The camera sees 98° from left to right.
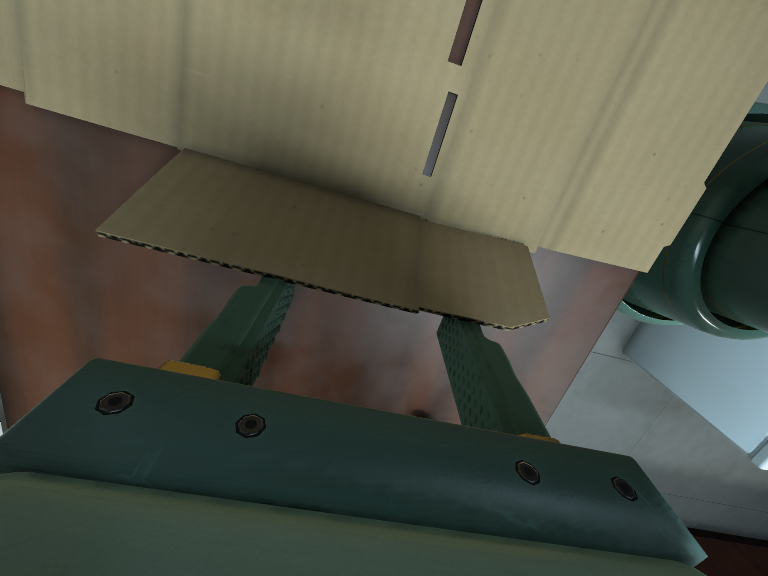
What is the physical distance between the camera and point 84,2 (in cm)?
13.4

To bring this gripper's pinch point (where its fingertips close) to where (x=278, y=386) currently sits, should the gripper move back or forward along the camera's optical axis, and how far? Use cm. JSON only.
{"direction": "forward", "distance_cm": 6.2}

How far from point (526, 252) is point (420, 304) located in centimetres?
7.6

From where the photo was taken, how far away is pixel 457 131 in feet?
0.52

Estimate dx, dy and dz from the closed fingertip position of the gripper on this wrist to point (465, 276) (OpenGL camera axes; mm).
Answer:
(42, 10, 3)

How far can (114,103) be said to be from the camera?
148mm

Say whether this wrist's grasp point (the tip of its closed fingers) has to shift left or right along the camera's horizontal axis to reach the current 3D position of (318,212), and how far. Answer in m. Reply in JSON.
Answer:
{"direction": "left", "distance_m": 0.024}

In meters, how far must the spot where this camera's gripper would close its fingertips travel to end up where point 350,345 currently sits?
0.06

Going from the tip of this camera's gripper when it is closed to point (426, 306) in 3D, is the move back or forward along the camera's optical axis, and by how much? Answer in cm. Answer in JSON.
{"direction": "back", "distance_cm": 2.0}

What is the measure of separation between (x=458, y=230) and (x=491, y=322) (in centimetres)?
5.7

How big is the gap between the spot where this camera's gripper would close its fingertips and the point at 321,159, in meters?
0.07

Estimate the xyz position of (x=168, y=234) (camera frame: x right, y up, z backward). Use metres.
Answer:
(-0.078, 0.019, -0.121)

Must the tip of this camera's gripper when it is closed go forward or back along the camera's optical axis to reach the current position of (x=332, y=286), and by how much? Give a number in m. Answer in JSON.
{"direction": "back", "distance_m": 0.026}

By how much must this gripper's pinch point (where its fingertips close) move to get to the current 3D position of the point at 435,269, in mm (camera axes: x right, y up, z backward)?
(29, 13, 5)

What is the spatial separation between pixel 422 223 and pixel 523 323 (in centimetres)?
6.8

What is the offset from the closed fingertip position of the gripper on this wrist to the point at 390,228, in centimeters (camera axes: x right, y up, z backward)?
(0.9, 3.3, -0.6)

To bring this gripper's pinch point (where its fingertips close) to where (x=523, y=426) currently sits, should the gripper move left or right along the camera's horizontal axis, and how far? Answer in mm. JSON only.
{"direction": "right", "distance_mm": 43}

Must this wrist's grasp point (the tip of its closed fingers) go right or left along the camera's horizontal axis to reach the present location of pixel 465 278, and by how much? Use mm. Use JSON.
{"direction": "right", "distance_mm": 42}

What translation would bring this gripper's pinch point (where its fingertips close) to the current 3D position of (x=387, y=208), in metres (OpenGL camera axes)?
(0.007, 0.045, -0.016)

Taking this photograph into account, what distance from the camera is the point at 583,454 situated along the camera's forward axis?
0.07 meters
